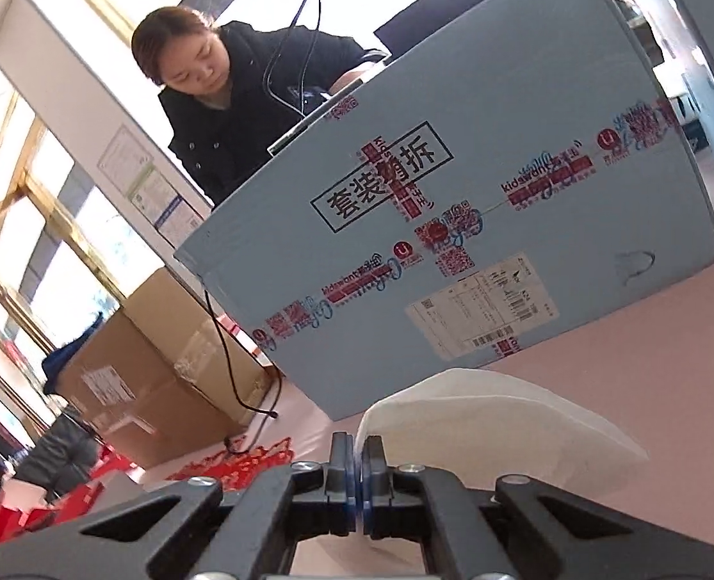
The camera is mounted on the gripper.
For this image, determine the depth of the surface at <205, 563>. 5.7 cm.
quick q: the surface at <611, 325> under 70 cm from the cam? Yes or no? Yes.
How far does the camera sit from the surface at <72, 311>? 349.9 cm.
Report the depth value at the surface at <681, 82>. 40.1 cm.
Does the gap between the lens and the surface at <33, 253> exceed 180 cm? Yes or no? Yes.
